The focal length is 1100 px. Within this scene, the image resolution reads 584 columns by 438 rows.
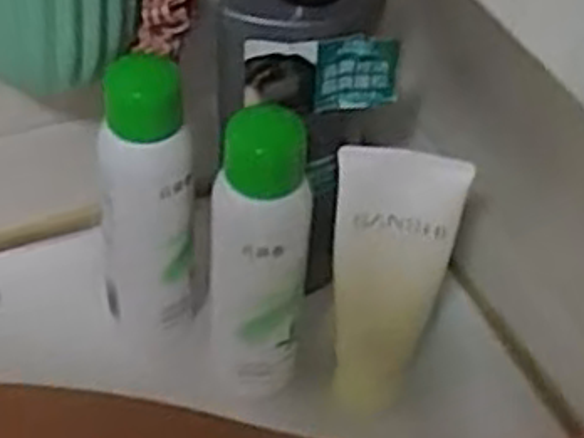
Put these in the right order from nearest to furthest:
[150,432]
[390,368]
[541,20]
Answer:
1. [541,20]
2. [150,432]
3. [390,368]

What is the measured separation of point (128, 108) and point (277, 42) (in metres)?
0.072

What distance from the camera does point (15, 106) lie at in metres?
0.567

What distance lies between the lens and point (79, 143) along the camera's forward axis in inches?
23.57

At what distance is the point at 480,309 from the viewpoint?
0.579 meters

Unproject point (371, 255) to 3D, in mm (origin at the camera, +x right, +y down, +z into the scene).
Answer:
(37, 17, 510)

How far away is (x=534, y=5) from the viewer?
0.228 meters

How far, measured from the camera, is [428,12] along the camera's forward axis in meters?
0.552

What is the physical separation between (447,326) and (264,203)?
0.138 meters

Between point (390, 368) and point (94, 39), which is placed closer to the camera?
point (94, 39)

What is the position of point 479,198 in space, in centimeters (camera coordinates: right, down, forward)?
(9.5, -1.0, 55.2)

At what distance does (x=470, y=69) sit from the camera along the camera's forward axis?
55.0 cm

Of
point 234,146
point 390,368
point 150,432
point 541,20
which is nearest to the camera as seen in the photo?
point 541,20

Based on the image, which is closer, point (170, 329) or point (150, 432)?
point (150, 432)

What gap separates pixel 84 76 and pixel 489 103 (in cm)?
19.9

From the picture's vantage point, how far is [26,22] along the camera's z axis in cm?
49.2

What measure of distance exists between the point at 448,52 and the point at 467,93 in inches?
0.90

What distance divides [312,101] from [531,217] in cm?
12.3

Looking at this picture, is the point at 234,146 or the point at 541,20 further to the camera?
the point at 234,146

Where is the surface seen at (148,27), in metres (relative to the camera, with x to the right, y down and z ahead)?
(-0.068, -0.091, 0.517)

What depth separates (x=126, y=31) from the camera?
0.515 m

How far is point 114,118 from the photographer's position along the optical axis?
487mm

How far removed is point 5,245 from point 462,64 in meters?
0.274
